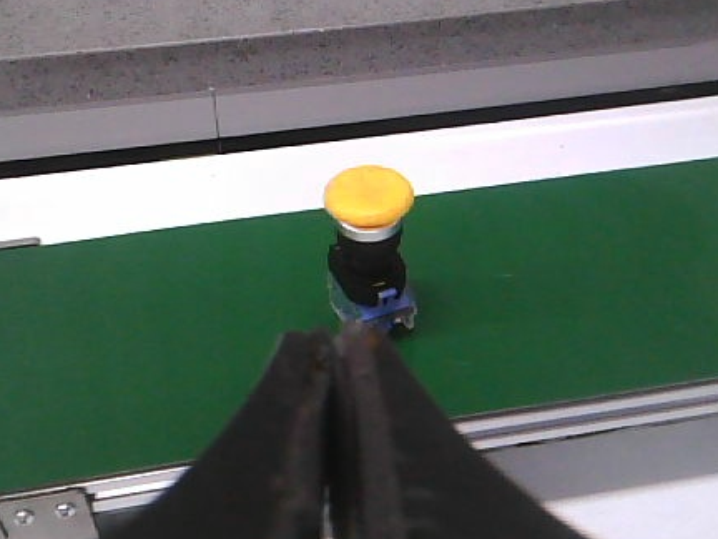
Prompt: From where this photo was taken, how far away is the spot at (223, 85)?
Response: Maybe 22.3 inches.

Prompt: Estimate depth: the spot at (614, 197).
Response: It's about 17.7 inches away.

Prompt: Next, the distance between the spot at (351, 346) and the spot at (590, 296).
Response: The distance is about 12.0 inches.

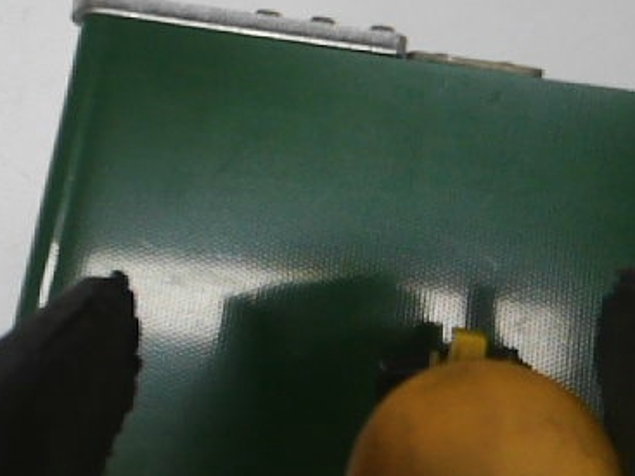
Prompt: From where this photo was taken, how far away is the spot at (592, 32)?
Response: Maybe 10.3 inches.

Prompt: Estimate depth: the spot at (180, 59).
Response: It's about 7.8 inches away.

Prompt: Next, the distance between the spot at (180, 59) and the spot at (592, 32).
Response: The distance is about 5.5 inches.

